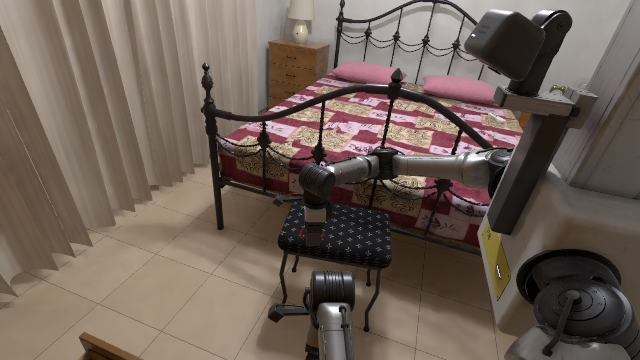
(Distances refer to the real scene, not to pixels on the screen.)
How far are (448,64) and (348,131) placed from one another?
1.78 metres

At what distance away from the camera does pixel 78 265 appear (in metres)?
1.54

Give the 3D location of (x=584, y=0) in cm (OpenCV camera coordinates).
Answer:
(208.1, -141.2, 251.8)

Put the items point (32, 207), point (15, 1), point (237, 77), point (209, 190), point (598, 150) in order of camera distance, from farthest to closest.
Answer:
point (237, 77), point (209, 190), point (32, 207), point (15, 1), point (598, 150)

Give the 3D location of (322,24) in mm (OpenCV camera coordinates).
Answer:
(25, -1580, 3251)

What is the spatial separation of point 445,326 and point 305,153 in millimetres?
1017

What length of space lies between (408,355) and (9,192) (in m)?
1.70

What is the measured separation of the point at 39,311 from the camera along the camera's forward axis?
132.3cm

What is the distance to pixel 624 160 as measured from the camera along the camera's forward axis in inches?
18.87

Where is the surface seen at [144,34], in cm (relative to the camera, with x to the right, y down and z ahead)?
(-93.9, -77.8, 171.2)

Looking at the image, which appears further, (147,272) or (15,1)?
(147,272)

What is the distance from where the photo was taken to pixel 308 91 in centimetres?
250.3

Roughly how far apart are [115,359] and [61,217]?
1.15m

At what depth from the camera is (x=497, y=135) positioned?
202.8 centimetres

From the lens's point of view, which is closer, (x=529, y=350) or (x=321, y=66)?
(x=529, y=350)

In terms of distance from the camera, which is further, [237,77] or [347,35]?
[347,35]

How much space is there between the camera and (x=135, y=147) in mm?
1785

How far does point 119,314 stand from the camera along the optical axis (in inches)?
52.88

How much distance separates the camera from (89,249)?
5.364 ft

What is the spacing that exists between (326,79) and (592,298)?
2.71m

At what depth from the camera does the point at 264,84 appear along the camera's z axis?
3.38 m

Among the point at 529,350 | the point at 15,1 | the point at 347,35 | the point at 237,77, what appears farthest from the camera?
the point at 347,35

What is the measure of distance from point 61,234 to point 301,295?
113.2cm
